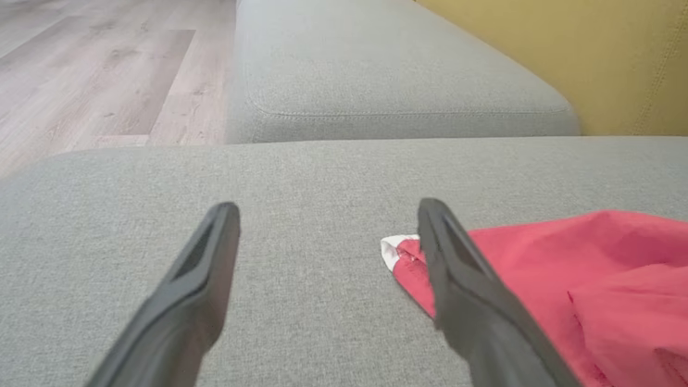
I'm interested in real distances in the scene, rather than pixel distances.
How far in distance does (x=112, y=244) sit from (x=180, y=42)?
201.6 centimetres

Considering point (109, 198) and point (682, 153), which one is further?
point (682, 153)

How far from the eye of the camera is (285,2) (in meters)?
1.164

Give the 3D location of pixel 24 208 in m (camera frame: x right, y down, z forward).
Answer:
(-0.267, 0.013, 0.363)

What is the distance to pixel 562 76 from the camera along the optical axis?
835mm

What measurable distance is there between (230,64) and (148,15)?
1.028m

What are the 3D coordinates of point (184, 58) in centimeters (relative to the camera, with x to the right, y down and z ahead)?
(-67.7, -57.5, 187.4)

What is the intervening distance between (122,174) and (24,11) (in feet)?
9.232

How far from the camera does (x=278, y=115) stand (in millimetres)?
647

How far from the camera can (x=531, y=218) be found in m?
0.366

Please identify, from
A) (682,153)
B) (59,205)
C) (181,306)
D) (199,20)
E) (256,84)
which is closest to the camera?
(181,306)

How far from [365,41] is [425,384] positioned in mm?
713

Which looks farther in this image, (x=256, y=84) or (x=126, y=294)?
(x=256, y=84)

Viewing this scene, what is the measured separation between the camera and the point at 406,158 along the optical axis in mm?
458

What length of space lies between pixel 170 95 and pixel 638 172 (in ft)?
4.698

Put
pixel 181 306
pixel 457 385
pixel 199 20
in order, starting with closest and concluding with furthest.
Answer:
pixel 181 306 < pixel 457 385 < pixel 199 20

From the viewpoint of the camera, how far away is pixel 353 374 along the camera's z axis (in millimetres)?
246

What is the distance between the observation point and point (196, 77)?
1.708 meters

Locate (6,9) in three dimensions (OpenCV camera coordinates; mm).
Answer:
(-1965, -1069, 2458)

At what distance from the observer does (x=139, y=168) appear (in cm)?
42.0

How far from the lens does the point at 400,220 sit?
0.356 m

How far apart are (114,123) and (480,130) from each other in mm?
1101

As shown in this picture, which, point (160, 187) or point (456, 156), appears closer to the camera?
point (160, 187)
